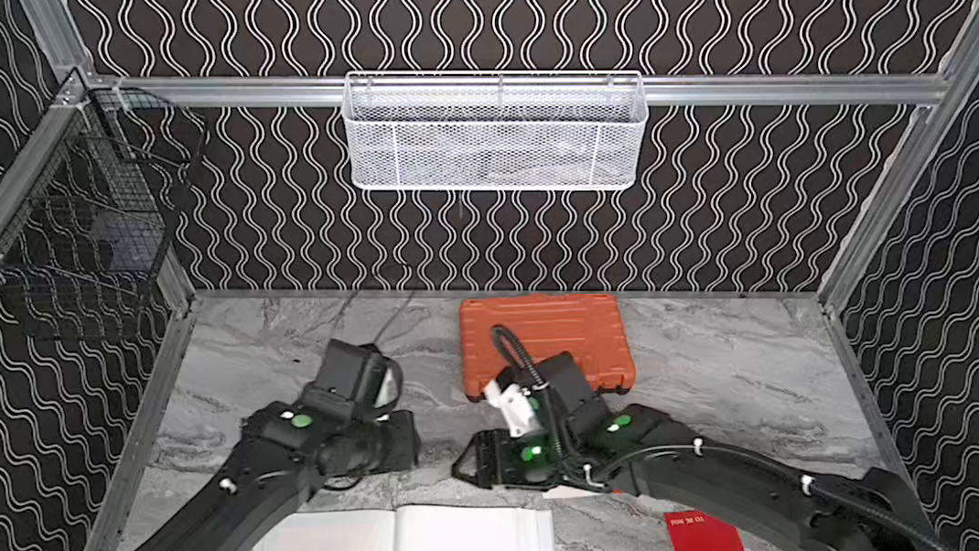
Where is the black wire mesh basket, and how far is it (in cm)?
(104, 202), 105.1 cm
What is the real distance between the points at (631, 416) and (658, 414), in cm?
2.6
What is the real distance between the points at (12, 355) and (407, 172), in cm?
53.6
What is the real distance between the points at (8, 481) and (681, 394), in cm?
93.9
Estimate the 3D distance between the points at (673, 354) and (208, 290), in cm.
85.0
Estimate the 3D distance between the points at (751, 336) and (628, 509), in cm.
42.1
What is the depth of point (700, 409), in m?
1.068
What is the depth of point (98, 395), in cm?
101.9
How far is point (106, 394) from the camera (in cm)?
103.5
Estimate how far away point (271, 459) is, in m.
0.559
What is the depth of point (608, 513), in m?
0.970
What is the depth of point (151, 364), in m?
1.192
